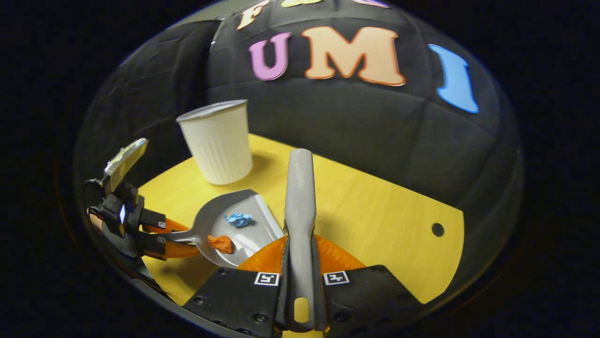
Query: what is distance of the surface at (x=322, y=226) to the camera
(A) 469 millimeters
(B) 278 millimeters
Result: (B) 278 millimeters
Query: 90 millimeters — is the small broom seen at (x=300, y=188) closer than that to the camera?
(A) Yes
(B) No
Result: (B) No
Query: At what distance from the camera does the surface at (x=366, y=103) appear?
(A) 742 millimeters
(B) 377 millimeters
Result: (B) 377 millimeters
Query: Work out how far the surface at (x=245, y=185) is from the camera's viewpoint.
(A) 190 millimeters
(B) 394 millimeters
Result: (B) 394 millimeters
Query: am i right that the surface at (x=279, y=130) is further from camera than the surface at (x=298, y=250)
(A) Yes
(B) No
Result: (A) Yes
Query: How far off is the surface at (x=338, y=65) from whoever took this picture?
(A) 556 millimeters
(B) 896 millimeters
(C) 345 millimeters
(D) 214 millimeters
Result: (C) 345 millimeters
